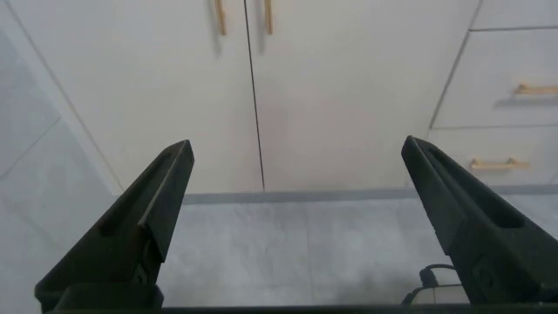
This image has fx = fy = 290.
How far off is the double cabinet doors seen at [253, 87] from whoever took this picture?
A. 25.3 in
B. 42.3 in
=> A.
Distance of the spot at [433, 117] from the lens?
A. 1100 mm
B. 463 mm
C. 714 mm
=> C.
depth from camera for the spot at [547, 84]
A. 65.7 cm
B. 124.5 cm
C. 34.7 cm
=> A.
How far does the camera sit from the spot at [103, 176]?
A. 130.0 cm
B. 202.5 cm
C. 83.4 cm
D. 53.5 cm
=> C.
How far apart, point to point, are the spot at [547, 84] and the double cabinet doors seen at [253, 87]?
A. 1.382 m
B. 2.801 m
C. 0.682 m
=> C.
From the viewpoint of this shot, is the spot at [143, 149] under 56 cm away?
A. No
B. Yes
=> A.
